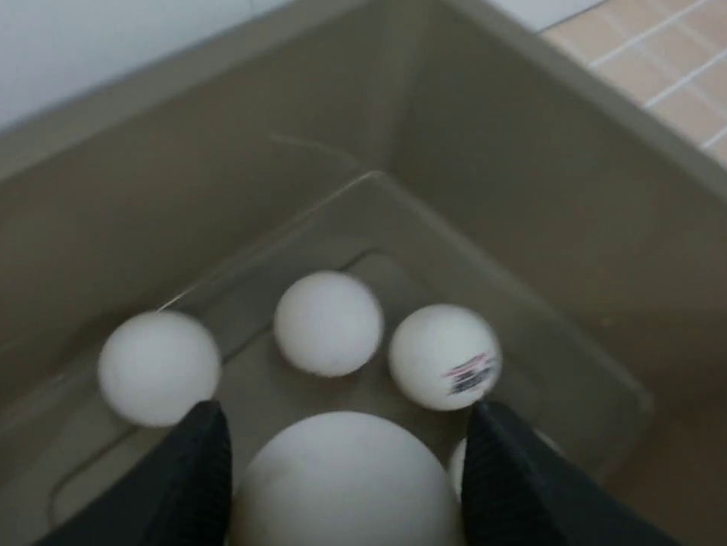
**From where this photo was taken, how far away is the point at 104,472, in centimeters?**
Estimated at 23.8 cm.

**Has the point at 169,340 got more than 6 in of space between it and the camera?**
Yes

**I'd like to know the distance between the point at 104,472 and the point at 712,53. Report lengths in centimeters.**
It's about 47.5 cm.

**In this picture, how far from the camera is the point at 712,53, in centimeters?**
It's about 49.1 cm away.

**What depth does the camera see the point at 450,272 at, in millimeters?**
About 321 mm.

